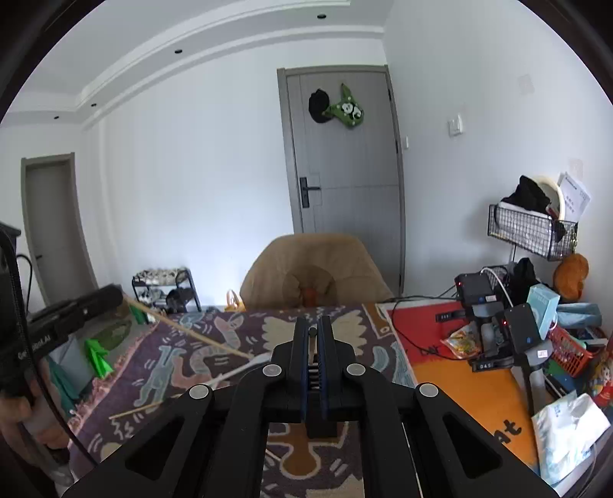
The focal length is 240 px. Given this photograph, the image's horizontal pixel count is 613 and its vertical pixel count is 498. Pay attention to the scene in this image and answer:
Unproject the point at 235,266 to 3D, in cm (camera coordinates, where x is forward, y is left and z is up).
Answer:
(193.9, 63.6, -1.7)

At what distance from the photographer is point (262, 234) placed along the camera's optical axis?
183.7 cm

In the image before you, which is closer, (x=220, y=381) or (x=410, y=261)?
(x=220, y=381)

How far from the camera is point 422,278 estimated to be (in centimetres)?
147.7

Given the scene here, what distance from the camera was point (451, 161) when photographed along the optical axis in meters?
0.90

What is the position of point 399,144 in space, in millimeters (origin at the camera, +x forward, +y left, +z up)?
(1542, -679, 904)

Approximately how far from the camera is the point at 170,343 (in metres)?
0.54

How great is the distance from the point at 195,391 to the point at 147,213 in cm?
233.8

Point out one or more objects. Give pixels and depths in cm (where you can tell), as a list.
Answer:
- patterned woven rug (184, 364): 45.9 cm
- white spoon (258, 360)

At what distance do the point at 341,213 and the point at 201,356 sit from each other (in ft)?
4.89

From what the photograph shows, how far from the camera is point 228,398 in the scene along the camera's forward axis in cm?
6.7

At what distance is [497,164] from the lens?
0.58 meters

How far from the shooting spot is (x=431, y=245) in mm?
1293

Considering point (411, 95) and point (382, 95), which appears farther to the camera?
point (382, 95)

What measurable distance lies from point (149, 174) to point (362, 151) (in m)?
1.84

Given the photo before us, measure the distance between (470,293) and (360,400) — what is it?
0.48 meters

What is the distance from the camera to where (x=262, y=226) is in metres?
1.81

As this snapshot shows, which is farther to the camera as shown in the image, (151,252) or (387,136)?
(151,252)
